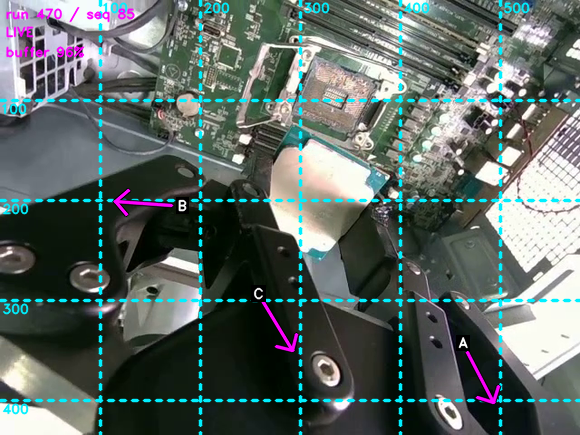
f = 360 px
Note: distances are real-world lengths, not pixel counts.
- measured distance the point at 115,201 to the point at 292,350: 0.05 metres.
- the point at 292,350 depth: 0.06 metres.
